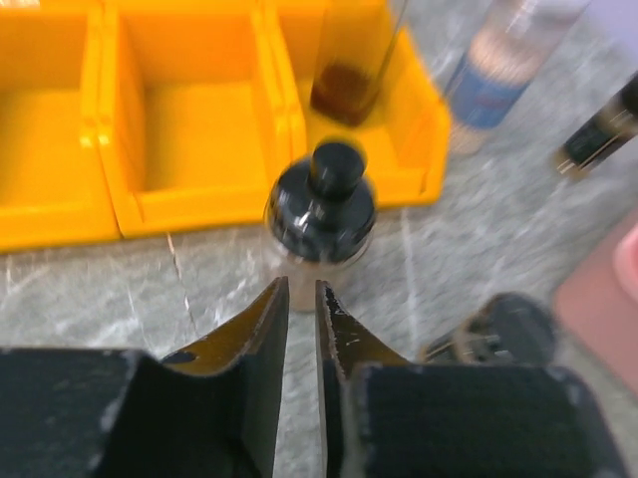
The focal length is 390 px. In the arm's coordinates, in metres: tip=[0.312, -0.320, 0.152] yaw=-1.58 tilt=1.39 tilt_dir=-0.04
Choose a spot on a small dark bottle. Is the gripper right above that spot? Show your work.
Small dark bottle: pixel (612, 126)
Going straight down, the gripper lands at: (276, 363)
Gap right in the picture ≈ 0.271 m
Gap up in the picture ≈ 0.194 m
Picture right, in the arm's axes = (cos(yaw), sin(yaw)) = (cos(-1.58), sin(-1.58)) = (-0.009, -1.000)
Picture up, in the arm's axes = (-sin(yaw), cos(yaw)) = (1.000, -0.009)
Move = gap right × picture right + gap up × picture up = 0.271 × (-0.009, -1.000) + 0.194 × (1.000, -0.009) = (0.192, -0.273) m
Target = tip + move = (0.312, -0.320) + (0.192, -0.273) = (0.504, -0.593) m
Length of the move = √(0.192² + (-0.273)²) = 0.334 m
Lined up (within 0.02 m)? 0.334 ≥ 0.02, so no
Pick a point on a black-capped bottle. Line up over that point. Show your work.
Black-capped bottle: pixel (320, 218)
Going straight down, the gripper lands at: (276, 363)
Gap right in the picture ≈ 0.011 m
Gap up in the picture ≈ 0.049 m
Picture right, in the arm's axes = (cos(yaw), sin(yaw)) = (cos(-1.58), sin(-1.58)) = (-0.009, -1.000)
Picture up, in the arm's axes = (-sin(yaw), cos(yaw)) = (1.000, -0.009)
Move = gap right × picture right + gap up × picture up = 0.011 × (-0.009, -1.000) + 0.049 × (1.000, -0.009) = (0.049, -0.011) m
Target = tip + move = (0.312, -0.320) + (0.049, -0.011) = (0.361, -0.331) m
Length of the move = √(0.049² + (-0.011)²) = 0.050 m
Lined up before moving (within 0.02 m)? 0.050 ≥ 0.02, so no
